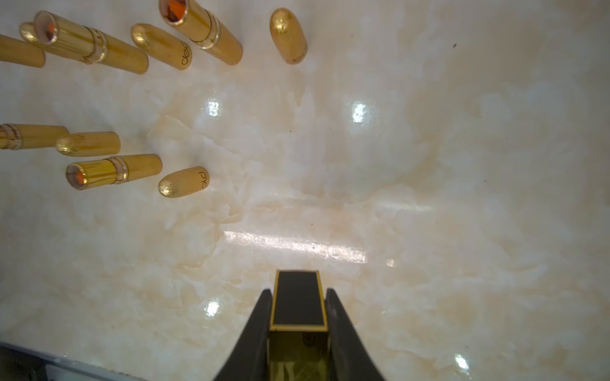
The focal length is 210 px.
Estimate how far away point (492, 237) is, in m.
0.151
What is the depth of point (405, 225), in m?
0.160
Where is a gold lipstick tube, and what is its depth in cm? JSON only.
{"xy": [117, 170], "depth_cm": 15.2}
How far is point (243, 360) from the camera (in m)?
0.061
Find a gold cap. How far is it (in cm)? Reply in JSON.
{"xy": [284, 25], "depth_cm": 11.6}
